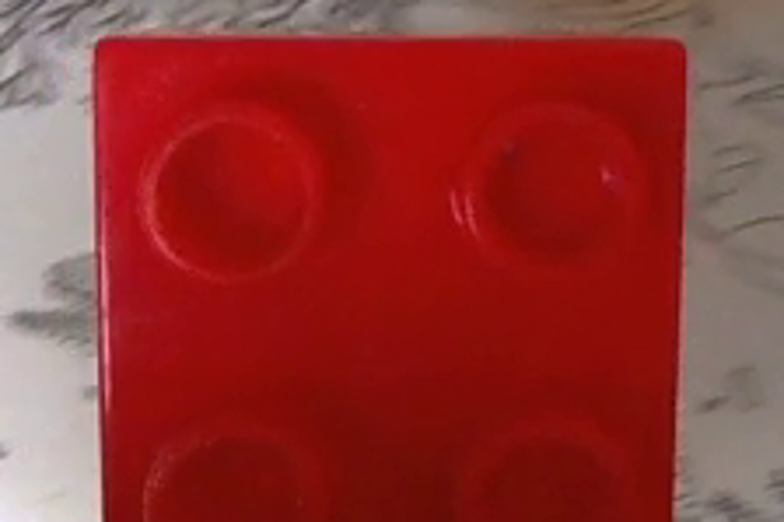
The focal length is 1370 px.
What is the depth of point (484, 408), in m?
0.071
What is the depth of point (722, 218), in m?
0.142
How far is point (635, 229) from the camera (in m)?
0.071
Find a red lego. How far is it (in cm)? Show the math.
Location: (393, 257)
Edge pixels: (106, 520), (670, 520)
Size in pixels = 670 - 106 = 564 px
Actual size ~ 2.9 cm
Distance = focal length * actual size / size in pixels = 1370 * 2.9 / 564 = 7.0 cm
